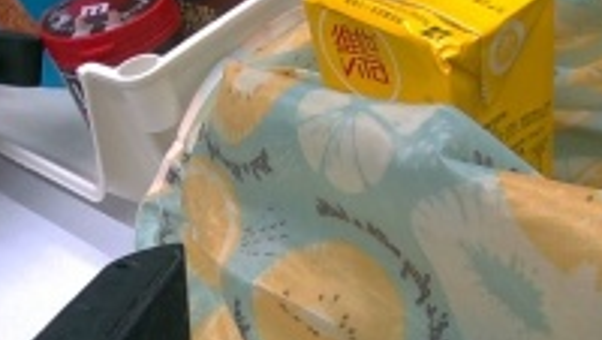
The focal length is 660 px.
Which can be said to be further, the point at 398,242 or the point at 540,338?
the point at 398,242

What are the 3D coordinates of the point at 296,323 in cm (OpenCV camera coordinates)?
(-0.1, 3.9, 16.1)

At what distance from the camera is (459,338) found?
0.438 ft

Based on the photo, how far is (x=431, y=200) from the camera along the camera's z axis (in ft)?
0.413

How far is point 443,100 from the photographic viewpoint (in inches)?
6.77

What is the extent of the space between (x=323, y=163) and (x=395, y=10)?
5.8 centimetres

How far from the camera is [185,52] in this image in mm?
258

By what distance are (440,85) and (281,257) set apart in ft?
0.197

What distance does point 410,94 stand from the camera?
18.5 cm

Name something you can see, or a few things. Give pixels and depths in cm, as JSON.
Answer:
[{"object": "yellow drink carton", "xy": [434, 37], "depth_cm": 16.6}, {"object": "fruit-print cloth bag", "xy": [465, 290], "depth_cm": 12.9}]

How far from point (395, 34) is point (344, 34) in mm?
25

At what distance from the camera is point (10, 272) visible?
308 millimetres

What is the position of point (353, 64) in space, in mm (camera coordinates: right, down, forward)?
(16, -32, 202)

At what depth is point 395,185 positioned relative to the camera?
0.434ft

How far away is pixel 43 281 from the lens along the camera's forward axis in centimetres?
29.7

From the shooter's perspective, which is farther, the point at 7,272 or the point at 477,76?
the point at 7,272

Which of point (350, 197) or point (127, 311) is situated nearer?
point (127, 311)

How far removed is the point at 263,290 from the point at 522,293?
71 mm
